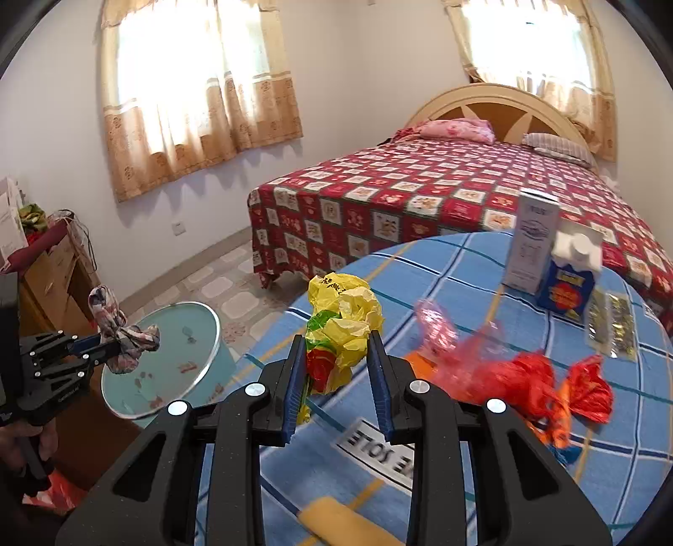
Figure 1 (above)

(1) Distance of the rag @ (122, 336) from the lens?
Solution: 0.6 feet
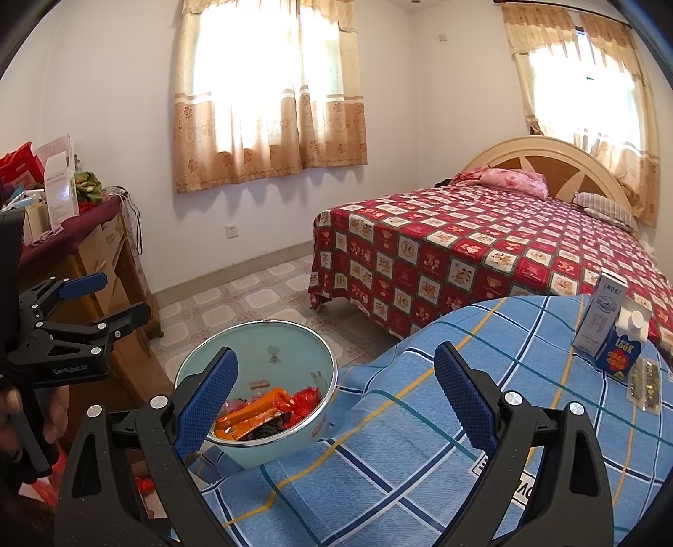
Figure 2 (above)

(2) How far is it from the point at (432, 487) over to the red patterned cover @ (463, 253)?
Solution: 2.0 feet
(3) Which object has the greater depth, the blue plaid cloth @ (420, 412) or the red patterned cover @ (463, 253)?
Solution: the red patterned cover
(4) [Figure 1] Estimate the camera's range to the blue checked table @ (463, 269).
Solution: 1.1 feet
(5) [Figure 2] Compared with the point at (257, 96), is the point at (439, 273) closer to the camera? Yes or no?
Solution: yes
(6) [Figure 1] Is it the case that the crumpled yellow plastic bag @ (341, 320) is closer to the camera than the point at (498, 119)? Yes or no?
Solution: yes
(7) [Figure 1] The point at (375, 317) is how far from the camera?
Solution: 0.4 feet
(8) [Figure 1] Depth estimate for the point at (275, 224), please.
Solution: 3.5 feet
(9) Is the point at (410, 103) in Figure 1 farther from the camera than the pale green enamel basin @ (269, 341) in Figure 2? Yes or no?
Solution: yes
